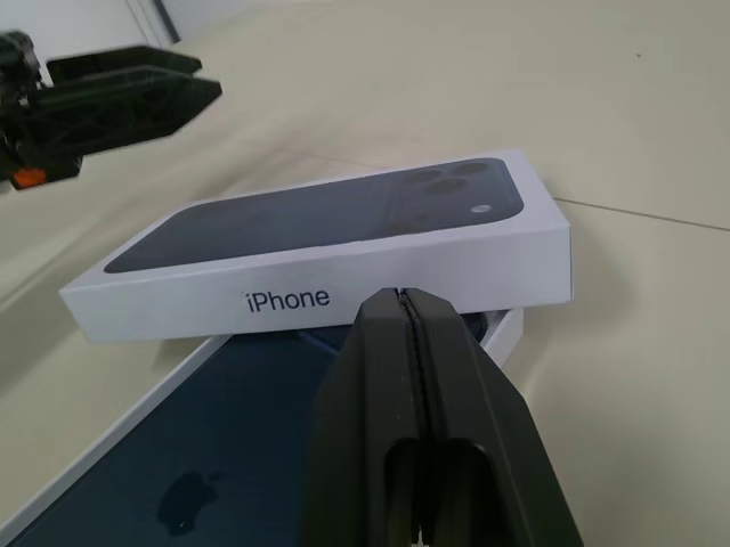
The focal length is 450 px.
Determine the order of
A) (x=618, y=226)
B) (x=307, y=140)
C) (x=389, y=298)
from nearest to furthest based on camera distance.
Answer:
(x=389, y=298), (x=618, y=226), (x=307, y=140)

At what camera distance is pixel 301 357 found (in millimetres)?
135

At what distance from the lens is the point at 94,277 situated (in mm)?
152

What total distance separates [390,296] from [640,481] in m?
0.08

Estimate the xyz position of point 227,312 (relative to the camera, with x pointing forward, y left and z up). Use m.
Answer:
(0.139, 0.041, -0.012)

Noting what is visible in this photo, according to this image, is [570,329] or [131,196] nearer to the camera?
[570,329]

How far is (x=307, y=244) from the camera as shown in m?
0.14

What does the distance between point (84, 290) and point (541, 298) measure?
141mm

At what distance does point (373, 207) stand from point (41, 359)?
6.83 inches

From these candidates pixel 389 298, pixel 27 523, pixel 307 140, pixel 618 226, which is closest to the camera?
pixel 389 298

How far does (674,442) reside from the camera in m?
0.11

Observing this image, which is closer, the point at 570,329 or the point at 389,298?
the point at 389,298

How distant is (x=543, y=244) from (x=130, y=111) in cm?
16.6

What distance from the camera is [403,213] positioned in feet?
0.47

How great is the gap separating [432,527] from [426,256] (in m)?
0.07

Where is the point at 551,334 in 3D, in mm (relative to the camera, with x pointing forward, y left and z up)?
(139, -60, -19)

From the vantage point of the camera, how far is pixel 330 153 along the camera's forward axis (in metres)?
0.28

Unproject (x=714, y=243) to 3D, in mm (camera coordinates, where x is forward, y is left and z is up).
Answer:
(149, -120, 10)

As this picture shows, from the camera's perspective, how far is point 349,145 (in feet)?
0.91

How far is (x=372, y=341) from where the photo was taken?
0.07 metres

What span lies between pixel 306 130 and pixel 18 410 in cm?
22.8

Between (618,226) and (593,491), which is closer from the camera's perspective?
(593,491)

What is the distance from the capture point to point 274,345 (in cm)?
14.2
